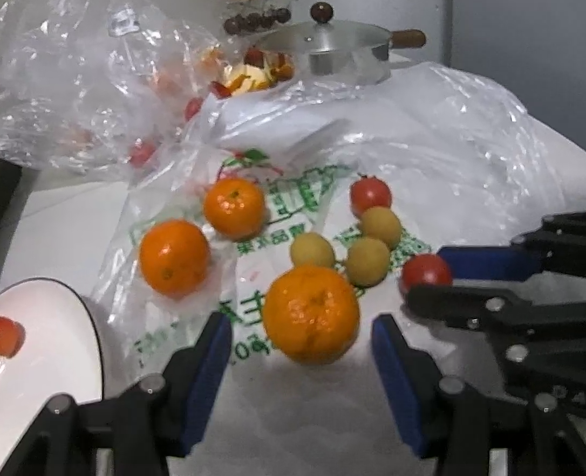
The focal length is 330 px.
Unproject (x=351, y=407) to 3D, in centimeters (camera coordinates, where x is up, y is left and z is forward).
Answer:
(-7.9, -2.7, 13.7)

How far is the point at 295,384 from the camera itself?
0.491 feet

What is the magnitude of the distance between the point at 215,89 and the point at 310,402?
12.39 inches

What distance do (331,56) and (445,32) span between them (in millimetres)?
652

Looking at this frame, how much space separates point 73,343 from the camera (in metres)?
0.17

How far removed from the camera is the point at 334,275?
0.484ft

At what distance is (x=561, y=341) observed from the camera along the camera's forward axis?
0.08 metres

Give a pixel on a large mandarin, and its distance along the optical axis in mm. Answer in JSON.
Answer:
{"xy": [311, 314], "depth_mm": 135}

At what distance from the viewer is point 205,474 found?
0.12 meters

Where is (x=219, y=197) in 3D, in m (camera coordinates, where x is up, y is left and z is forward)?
(0.025, 0.045, 0.201)

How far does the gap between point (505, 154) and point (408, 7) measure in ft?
2.19

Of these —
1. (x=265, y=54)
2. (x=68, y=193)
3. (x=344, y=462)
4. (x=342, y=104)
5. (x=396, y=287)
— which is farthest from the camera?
(x=265, y=54)

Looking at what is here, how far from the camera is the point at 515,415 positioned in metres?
0.06

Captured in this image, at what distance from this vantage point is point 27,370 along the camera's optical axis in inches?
6.08

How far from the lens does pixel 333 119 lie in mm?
223

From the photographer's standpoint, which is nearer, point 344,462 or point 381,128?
point 344,462

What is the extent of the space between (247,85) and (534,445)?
1.290ft

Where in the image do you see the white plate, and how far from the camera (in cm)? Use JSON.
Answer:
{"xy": [47, 300], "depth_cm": 17.2}

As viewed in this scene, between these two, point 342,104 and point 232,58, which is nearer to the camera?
point 342,104
